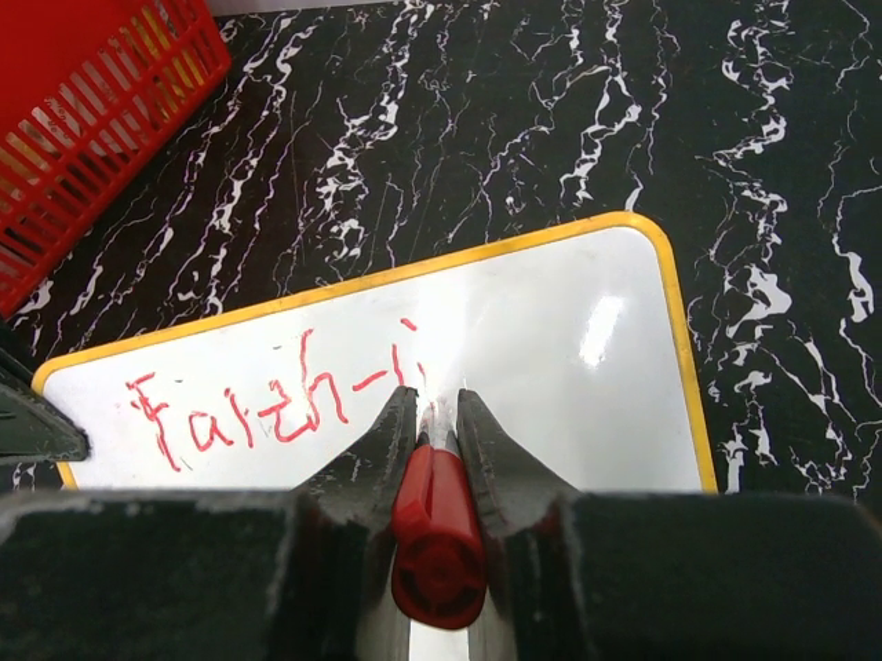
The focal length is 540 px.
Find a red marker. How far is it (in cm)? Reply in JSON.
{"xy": [438, 574], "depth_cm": 7.4}
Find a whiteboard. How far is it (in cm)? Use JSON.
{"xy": [558, 322], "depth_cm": 22.0}
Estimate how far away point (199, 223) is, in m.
0.497
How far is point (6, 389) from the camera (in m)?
0.246
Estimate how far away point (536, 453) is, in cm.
23.2
